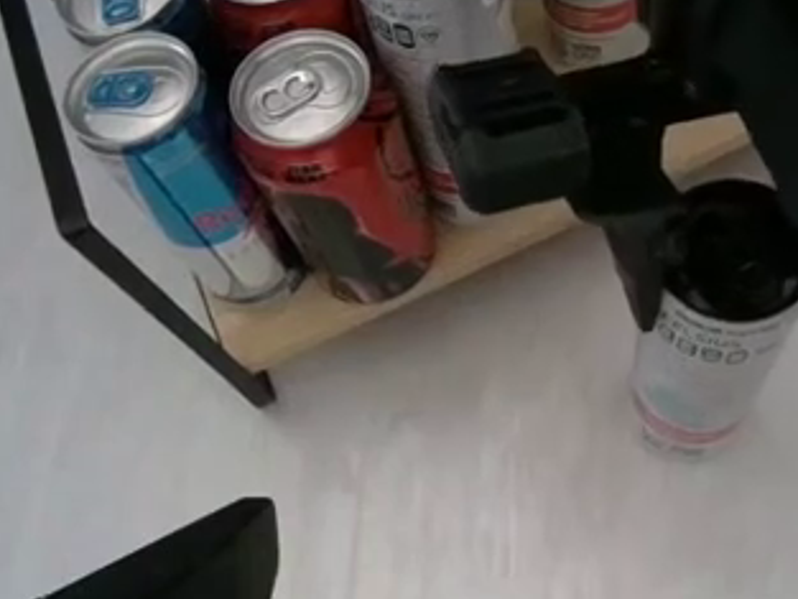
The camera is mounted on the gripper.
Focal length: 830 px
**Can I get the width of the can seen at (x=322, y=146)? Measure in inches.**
2.3 inches

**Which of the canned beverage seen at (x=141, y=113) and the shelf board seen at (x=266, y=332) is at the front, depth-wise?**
the canned beverage

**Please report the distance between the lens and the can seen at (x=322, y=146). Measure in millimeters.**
299 millimeters

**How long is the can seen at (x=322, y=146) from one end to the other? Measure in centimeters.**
12.0 centimeters

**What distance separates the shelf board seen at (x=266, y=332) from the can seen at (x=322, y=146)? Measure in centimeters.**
13.1 centimeters

